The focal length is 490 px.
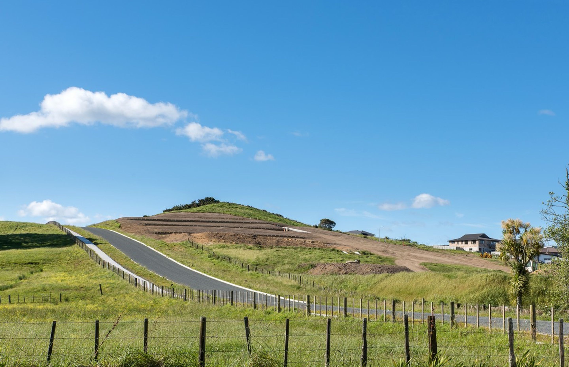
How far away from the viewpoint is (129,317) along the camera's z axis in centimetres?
2983

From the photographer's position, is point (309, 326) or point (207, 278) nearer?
point (309, 326)

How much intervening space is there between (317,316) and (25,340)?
60.4ft

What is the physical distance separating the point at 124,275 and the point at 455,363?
47009 millimetres

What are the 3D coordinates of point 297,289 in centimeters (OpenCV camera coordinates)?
(128, 1080, 4953)

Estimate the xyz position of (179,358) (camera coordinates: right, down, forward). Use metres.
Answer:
(-2.71, 4.49, 12.55)

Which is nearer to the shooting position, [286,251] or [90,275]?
[90,275]

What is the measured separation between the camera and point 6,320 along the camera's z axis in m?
28.4

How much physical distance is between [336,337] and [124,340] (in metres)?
7.94

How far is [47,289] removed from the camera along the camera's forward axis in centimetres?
4888

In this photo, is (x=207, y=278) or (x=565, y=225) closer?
(x=565, y=225)

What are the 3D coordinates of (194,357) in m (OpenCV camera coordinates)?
(-2.33, 4.47, 12.55)

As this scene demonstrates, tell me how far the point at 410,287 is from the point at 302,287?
11090 millimetres

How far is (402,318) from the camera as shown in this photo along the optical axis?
29.3 metres

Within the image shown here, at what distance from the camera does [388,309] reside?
125 feet

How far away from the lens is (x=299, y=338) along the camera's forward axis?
733 inches

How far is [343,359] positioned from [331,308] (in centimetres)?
2202

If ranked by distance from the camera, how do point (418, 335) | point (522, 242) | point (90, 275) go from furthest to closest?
point (90, 275)
point (522, 242)
point (418, 335)

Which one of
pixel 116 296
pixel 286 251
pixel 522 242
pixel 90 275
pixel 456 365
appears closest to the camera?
pixel 456 365

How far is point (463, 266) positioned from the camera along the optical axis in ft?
226

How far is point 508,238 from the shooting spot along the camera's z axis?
39125mm

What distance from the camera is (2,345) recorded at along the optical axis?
13484 millimetres

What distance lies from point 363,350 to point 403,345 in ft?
14.6
